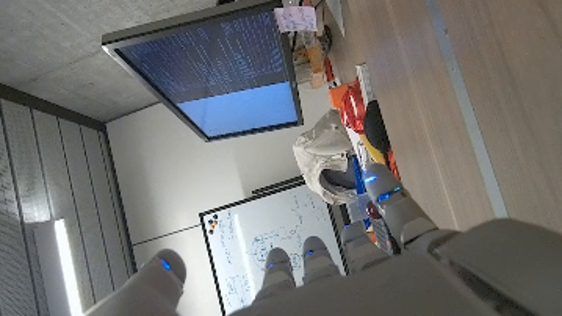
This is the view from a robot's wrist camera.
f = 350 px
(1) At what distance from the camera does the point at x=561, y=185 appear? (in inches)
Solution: 7.7 inches
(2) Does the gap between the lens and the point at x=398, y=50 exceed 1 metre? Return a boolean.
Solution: false
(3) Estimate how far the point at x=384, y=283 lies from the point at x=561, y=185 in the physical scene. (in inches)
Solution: 7.1 inches
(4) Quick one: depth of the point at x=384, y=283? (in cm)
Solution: 6.8 centimetres
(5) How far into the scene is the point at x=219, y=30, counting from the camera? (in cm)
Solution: 72.5 centimetres
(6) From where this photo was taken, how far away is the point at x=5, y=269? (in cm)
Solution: 144.0 centimetres
